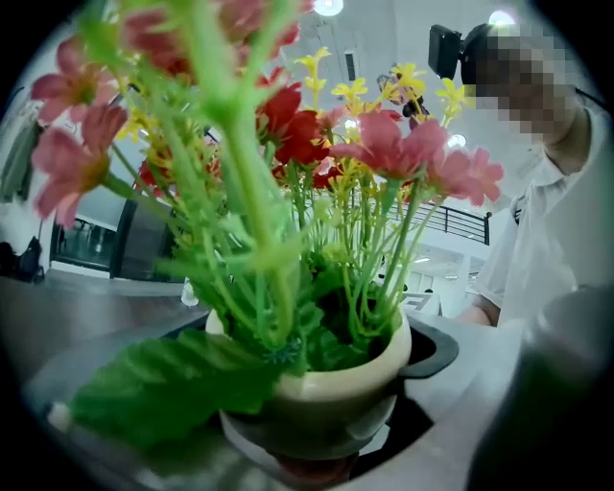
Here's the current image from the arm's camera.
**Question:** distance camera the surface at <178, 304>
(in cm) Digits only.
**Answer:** 45.0

